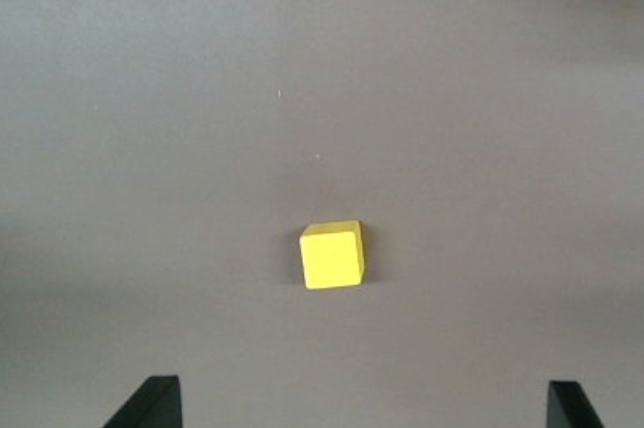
fingertip approach distance the yellow block at <330, 246>: 37.8 centimetres
sideways offset of the yellow block at <330, 246> from fingertips: 5.6 centimetres left
